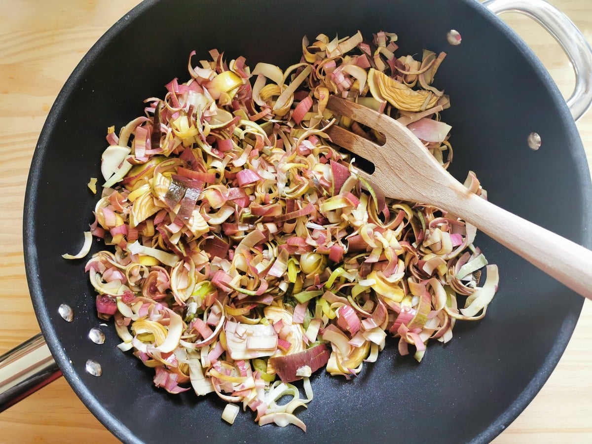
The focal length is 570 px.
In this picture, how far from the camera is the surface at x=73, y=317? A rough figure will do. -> 29 cm
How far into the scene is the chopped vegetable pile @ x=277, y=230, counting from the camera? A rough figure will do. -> 32 cm
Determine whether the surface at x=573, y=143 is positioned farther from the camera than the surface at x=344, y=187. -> no
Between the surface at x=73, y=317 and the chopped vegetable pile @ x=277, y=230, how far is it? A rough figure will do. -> 12 cm
